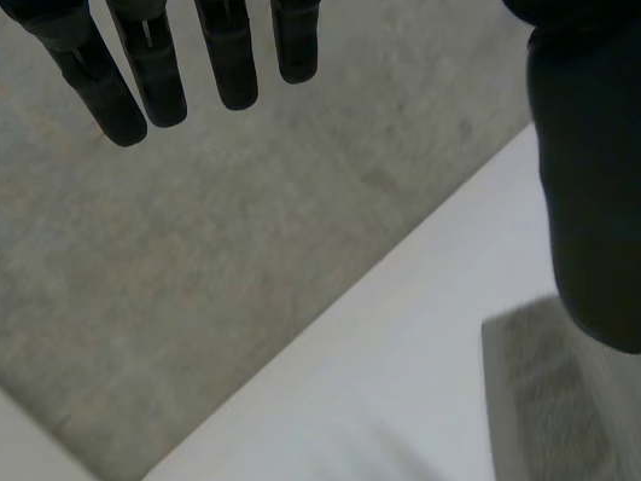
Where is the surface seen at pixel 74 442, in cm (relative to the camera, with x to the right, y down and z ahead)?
(-34.0, 28.0, 63.6)

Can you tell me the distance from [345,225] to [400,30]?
0.32m

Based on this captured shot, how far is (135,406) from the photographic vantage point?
65.9 centimetres

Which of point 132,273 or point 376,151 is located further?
point 376,151

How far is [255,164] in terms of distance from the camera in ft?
2.29

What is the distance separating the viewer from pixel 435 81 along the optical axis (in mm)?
783

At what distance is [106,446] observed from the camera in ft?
2.13

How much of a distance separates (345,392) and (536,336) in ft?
0.67

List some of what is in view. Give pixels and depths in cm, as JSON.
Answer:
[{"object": "towel", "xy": [570, 421], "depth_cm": 30.0}]

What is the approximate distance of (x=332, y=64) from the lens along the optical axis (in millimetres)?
727

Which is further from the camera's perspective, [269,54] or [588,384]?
[269,54]

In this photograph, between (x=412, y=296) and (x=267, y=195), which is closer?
(x=412, y=296)

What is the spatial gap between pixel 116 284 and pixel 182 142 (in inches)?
8.63

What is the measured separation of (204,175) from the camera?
674 millimetres

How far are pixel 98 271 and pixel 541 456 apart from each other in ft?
1.85

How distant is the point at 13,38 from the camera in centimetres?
59.2

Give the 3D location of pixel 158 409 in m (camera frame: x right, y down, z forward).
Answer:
(-0.233, 0.242, 0.669)

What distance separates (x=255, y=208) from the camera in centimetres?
70.0
